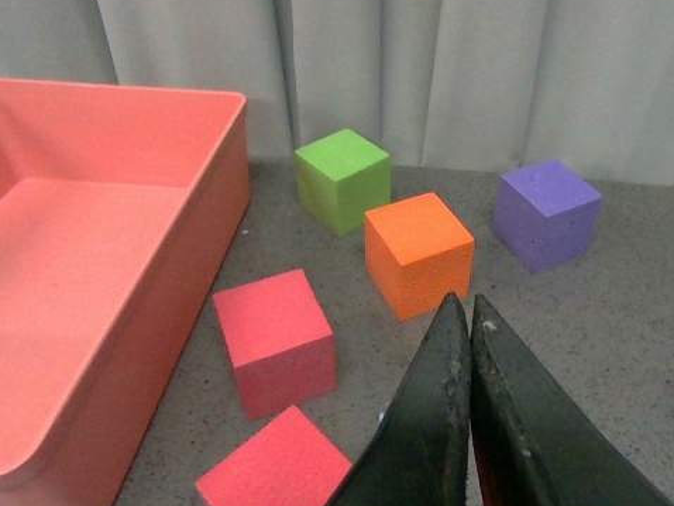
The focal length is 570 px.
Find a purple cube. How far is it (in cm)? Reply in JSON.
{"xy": [544, 212], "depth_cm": 42.7}
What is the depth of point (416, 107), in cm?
55.6
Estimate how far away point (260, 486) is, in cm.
25.2
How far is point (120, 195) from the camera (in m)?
0.520
